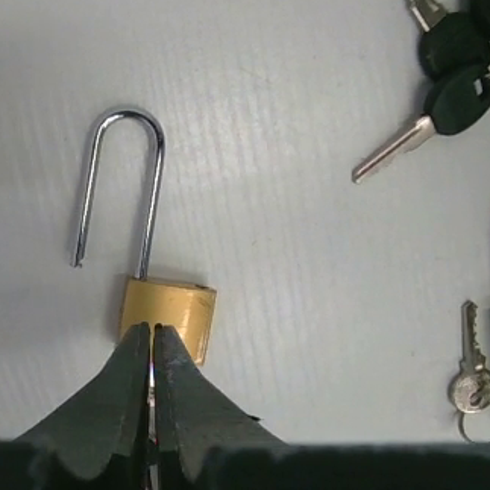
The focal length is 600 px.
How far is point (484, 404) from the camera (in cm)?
22.6
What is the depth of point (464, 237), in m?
0.213
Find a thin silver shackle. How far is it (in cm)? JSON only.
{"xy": [122, 114], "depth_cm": 18.6}
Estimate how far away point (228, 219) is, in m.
0.199
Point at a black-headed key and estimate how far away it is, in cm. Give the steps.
Pixel: (460, 99)
Edge pixels: (377, 171), (485, 76)
Apparent size = sqrt((485 - 377)**2 + (171 - 76)**2) = 144 px
Physical size ~ 4.6 cm
Distance from the camera = focal length * physical size / apparent size = 600 * 4.6 / 144 = 19.2 cm
